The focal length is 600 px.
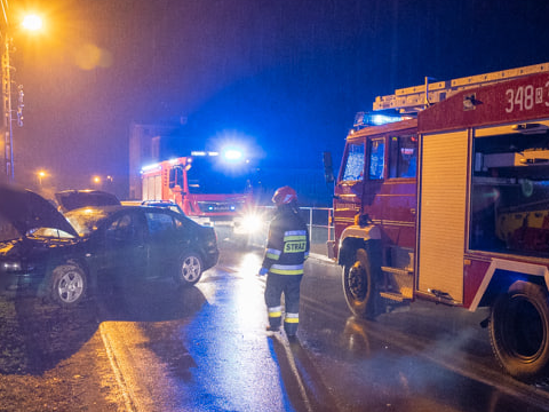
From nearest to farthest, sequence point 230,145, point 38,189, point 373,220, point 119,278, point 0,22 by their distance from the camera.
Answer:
point 373,220, point 119,278, point 0,22, point 230,145, point 38,189

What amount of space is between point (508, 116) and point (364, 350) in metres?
3.19

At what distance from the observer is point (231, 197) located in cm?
2057

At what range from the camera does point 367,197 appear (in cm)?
869

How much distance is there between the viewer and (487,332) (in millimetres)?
7757

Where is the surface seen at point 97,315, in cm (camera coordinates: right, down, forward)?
(-260, 164, 945)

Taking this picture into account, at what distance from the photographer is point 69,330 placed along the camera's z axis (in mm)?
8465

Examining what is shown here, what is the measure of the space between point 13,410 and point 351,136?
19.2ft

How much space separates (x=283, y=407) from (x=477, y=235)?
2782mm

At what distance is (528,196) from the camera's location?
651cm

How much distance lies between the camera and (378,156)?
8543mm

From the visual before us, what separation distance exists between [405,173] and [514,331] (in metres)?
2.85

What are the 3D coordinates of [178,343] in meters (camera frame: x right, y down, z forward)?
(-1.15, 1.69, 7.58)

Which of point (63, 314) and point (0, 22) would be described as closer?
point (63, 314)

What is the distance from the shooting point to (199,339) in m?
7.78

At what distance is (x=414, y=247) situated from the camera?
730 centimetres

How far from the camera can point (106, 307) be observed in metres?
10.1

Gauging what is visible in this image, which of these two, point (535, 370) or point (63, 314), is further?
point (63, 314)

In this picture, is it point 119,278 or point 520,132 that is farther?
point 119,278

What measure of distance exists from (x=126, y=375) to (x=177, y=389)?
750 mm

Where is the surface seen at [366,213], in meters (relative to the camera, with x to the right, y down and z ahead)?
(1.35, 0.11, 8.68)

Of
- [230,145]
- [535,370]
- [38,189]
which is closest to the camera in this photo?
[535,370]

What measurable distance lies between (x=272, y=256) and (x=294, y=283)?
44 cm
